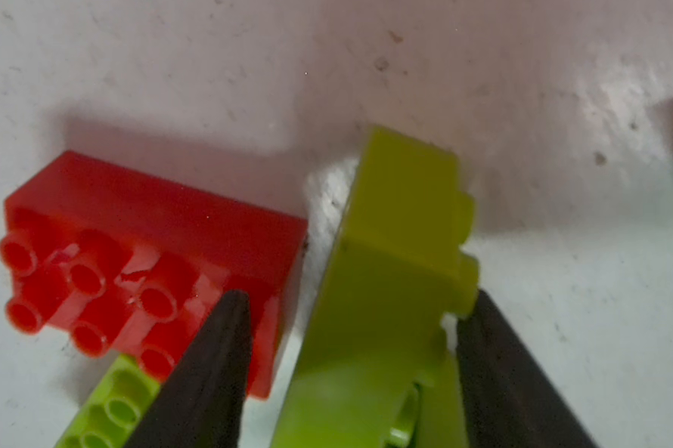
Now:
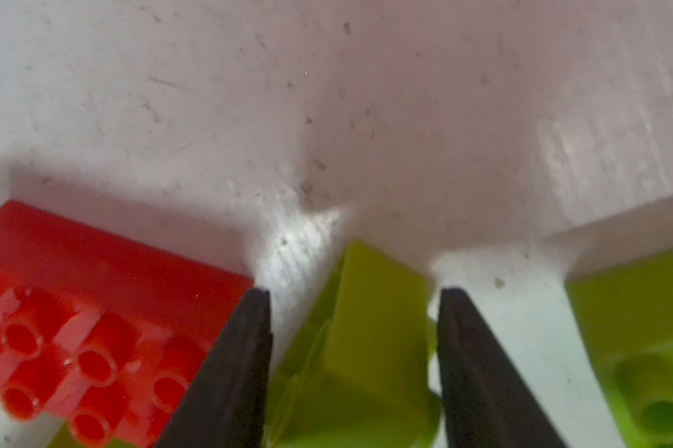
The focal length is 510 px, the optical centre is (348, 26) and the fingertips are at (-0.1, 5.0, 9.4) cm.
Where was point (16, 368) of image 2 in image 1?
[83, 307]
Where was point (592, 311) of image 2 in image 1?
out of view
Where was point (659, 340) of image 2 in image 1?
out of view
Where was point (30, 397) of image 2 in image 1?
[98, 335]
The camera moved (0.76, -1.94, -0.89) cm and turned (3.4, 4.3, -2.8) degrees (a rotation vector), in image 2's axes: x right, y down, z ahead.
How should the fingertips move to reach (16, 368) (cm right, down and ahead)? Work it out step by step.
Same point in image 1: (83, 307)
Lens distortion: small, but non-square pixels can throw off triangulation
Depth by eye ≈ 11.0 cm
Right of the camera ≈ -7.2 cm
Down from the camera ≈ 6.9 cm
Offset = (right, down, depth) − fingertips = (-7.2, 6.9, 11.0) − (-0.1, 5.0, 9.4) = (-7.1, 1.9, 1.6) cm
Is that point where the fingertips would close? no
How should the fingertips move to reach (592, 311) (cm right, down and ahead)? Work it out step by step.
Same point in image 1: out of view, so can't triangulate
Depth by eye ≈ 9.8 cm
Right of the camera ≈ 4.7 cm
Down from the camera ≈ 5.1 cm
Offset = (right, down, depth) − fingertips = (4.7, 5.1, 9.8) − (-0.1, 5.0, 9.4) = (4.8, 0.1, 0.4) cm
Is that point where the fingertips would close? maybe
